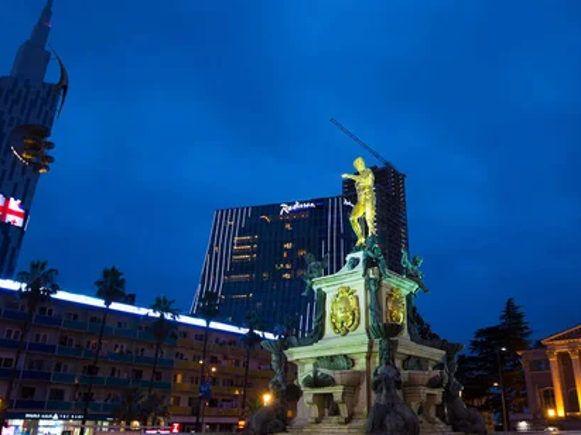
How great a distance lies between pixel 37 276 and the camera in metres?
46.7

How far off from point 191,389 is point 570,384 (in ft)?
169

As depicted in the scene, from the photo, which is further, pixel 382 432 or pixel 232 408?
pixel 232 408

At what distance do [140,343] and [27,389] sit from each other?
470 inches

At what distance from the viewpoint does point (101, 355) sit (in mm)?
52121

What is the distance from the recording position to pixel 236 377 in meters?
64.7

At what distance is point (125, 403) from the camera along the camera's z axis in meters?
46.7

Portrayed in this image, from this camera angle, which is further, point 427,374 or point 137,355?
point 137,355

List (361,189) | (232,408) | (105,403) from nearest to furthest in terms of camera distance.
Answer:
(361,189), (105,403), (232,408)

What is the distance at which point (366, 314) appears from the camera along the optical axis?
49.6 ft

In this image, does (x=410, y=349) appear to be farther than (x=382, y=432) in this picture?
Yes

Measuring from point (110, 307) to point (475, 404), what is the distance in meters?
52.4

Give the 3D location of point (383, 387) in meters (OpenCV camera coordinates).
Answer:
(2.53, 4.56, 12.57)

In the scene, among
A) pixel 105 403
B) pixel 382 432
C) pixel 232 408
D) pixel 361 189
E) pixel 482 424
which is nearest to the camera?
pixel 382 432

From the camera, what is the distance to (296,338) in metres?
16.7

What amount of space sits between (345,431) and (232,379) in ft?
178

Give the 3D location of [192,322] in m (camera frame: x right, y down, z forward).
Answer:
(-12.41, 13.70, 63.34)

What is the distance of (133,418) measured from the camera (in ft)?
150

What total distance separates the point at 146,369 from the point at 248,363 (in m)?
11.9

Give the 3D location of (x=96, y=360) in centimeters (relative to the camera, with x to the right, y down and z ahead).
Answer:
(-1896, 1423, 4935)

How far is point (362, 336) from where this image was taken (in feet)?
48.0

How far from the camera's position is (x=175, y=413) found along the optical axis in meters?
57.1

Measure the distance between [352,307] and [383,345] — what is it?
2225 mm
